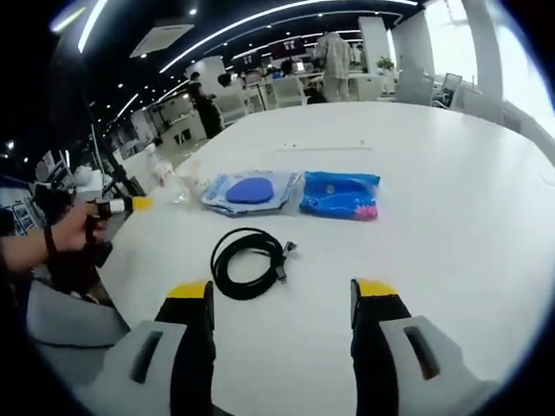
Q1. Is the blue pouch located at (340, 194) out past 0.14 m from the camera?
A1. yes

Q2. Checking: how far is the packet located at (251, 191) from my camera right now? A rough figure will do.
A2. about 37 cm

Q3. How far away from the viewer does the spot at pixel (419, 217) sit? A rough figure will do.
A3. about 23 cm

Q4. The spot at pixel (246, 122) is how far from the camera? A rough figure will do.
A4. about 91 cm

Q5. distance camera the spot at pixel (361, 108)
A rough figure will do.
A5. about 71 cm

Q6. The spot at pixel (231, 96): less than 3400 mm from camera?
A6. yes

